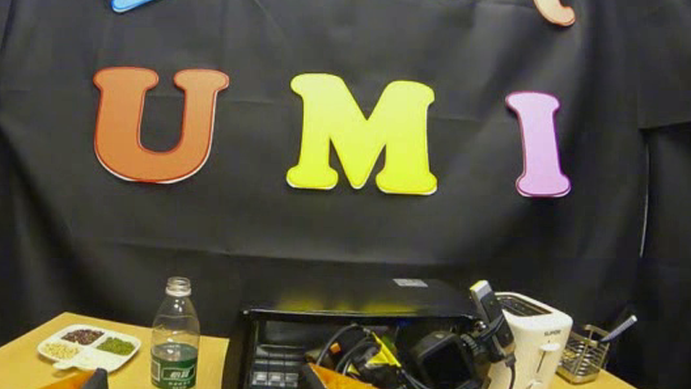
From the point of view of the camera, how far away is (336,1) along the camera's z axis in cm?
95.1

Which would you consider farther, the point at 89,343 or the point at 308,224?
the point at 308,224

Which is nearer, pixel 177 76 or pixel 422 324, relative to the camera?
pixel 422 324

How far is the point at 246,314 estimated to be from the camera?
426 mm

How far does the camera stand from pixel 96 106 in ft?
2.606

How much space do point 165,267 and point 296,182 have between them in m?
0.347

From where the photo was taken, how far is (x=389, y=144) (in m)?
0.925

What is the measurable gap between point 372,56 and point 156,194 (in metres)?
0.615

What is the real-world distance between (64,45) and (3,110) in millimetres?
237

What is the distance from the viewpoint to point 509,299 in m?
0.662

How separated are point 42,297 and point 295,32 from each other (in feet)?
3.068

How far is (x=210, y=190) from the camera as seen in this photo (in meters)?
0.838

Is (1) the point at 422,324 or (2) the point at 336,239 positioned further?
(2) the point at 336,239

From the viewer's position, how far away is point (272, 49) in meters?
0.907

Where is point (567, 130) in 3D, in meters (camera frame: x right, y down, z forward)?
(0.604, -0.180, 0.987)

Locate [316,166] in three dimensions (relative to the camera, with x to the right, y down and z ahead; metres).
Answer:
(-0.062, -0.066, 0.893)

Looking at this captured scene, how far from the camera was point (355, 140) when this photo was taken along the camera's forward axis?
2.995 ft

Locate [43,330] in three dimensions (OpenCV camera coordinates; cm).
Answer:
(-51.1, 28.6, 56.0)

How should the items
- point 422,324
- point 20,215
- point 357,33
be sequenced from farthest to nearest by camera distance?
point 357,33 → point 20,215 → point 422,324

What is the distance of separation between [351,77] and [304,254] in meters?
0.463

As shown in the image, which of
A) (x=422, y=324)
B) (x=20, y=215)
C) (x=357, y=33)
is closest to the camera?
(x=422, y=324)

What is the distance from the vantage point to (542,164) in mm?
953

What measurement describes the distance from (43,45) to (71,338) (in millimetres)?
774
